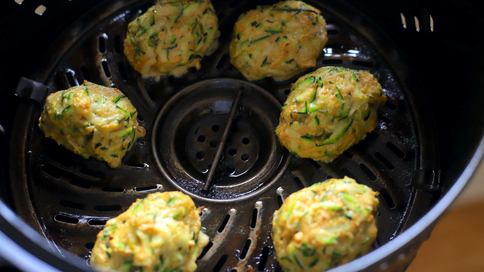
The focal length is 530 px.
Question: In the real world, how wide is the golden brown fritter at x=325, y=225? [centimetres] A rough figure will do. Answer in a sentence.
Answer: The physical width of the golden brown fritter at x=325, y=225 comes out to 6cm.

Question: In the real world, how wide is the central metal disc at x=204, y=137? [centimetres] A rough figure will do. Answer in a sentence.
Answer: The physical width of the central metal disc at x=204, y=137 comes out to 7cm.

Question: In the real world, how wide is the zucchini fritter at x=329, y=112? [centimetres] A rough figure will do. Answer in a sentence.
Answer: The physical width of the zucchini fritter at x=329, y=112 comes out to 5cm.

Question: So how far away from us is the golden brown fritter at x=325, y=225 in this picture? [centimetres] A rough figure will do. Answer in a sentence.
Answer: The z-distance from the camera to the golden brown fritter at x=325, y=225 is 26cm.

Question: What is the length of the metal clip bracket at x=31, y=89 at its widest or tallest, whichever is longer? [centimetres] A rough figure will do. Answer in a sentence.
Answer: Taking its longest dimension, the metal clip bracket at x=31, y=89 measures about 2cm.

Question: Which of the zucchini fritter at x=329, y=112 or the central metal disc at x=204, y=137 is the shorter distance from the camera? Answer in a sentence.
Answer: Of the zucchini fritter at x=329, y=112 and the central metal disc at x=204, y=137, the camera is closer to the zucchini fritter.

